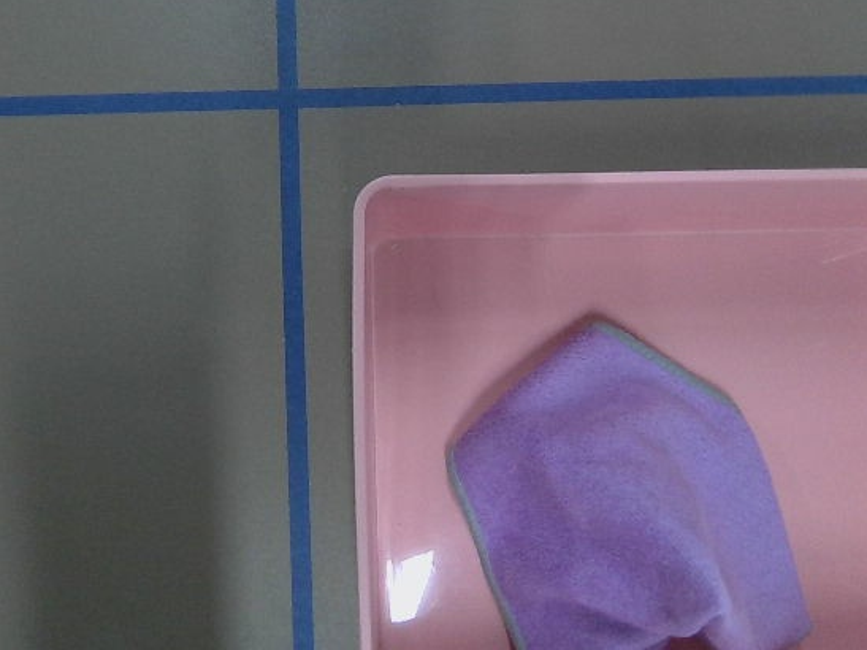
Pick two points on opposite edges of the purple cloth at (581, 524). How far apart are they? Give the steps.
Actual size ≈ 14.8 cm
Edges: (483, 561), (761, 459)
Size in pixels = √((761 - 483)² + (561 - 459)²) = 296 px
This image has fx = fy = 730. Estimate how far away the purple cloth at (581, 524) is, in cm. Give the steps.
Depth = focal length · actual size / size in pixels = 730 · 14.8 / 296 = 36.5 cm
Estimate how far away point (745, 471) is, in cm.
36.1
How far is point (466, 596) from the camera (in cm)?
36.3
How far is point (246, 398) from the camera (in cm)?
36.8
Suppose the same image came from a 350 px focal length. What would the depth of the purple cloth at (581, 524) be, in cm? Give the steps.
Depth = focal length · actual size / size in pixels = 350 · 14.8 / 296 = 17.5 cm
